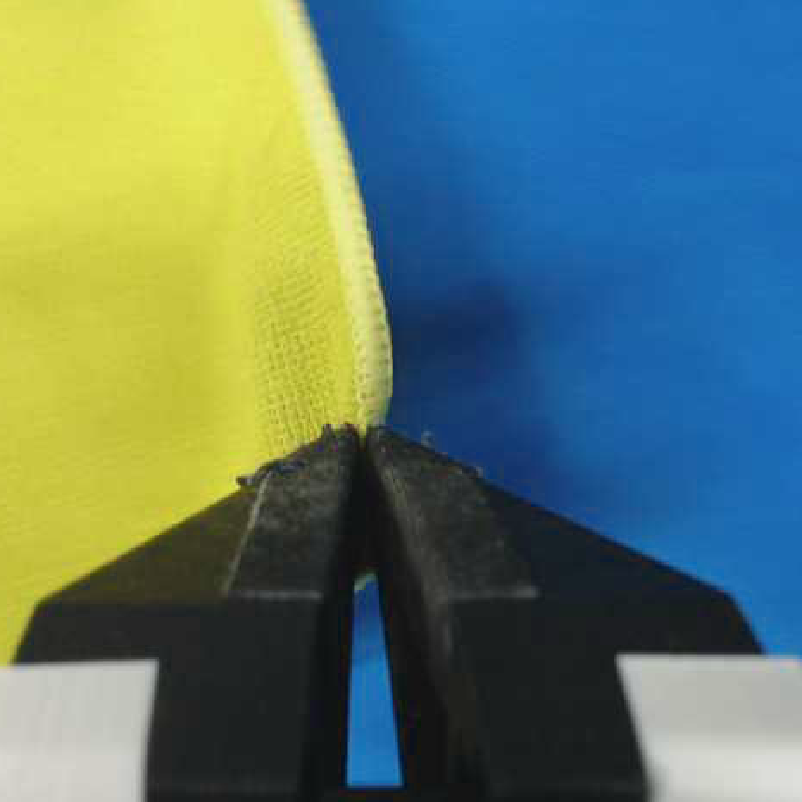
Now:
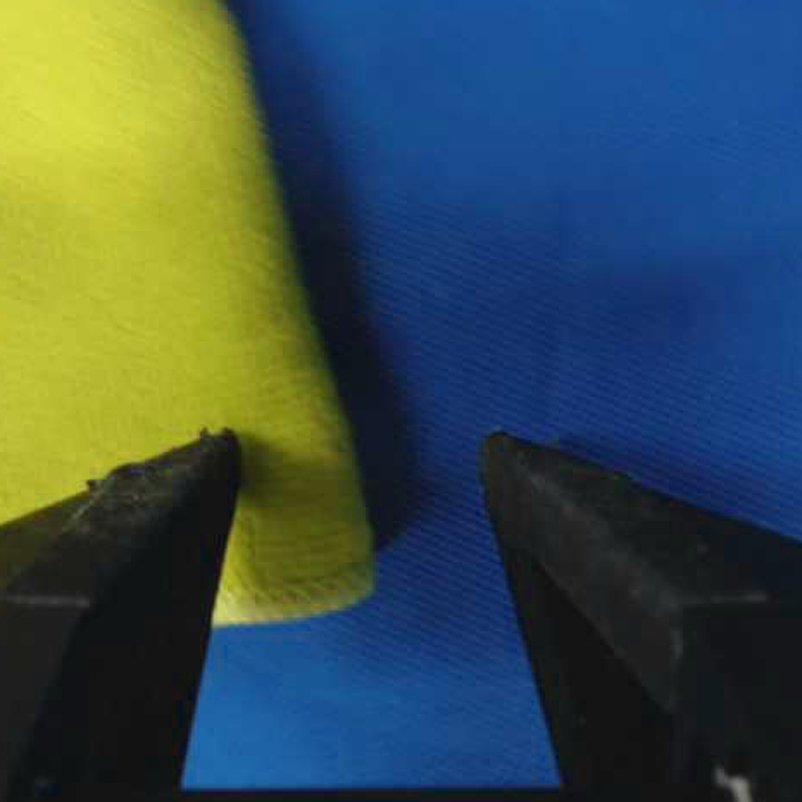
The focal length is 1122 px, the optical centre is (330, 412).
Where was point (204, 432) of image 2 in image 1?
moved
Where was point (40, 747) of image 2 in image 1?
on the gripper
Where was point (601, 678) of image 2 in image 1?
on the gripper
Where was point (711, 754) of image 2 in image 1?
on the gripper
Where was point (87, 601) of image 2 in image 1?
on the gripper
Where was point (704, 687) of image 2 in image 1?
on the gripper
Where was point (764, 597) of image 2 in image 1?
on the gripper
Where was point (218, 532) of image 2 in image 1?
on the gripper
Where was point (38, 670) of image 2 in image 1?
on the gripper
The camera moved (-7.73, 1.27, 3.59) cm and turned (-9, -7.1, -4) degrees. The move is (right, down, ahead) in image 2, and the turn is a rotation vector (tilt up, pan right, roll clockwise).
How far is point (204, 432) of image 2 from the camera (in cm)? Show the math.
Match in image 1: it moved, so can't triangulate
Depth by eye ≈ 16.9 cm
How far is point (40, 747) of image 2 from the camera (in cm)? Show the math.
Match in image 1: it moves with the camera, so can't triangulate
Depth by eye ≈ 8.0 cm
